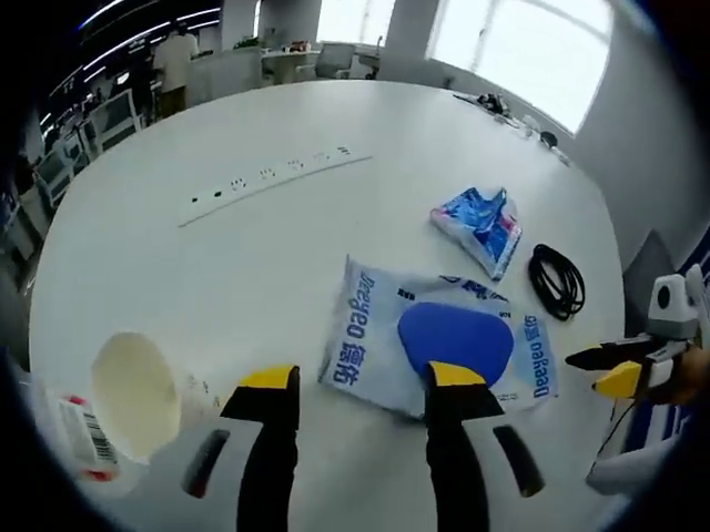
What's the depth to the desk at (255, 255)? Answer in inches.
Looks like 8.1 inches.
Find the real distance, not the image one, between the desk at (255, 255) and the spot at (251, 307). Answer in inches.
It comes to 2.1 inches.
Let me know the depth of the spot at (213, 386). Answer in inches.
Approximately 5.2 inches.
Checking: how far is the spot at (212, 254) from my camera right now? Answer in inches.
About 7.8 inches from the camera.
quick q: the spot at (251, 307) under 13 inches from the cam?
yes
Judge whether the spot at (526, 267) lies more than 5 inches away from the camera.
yes
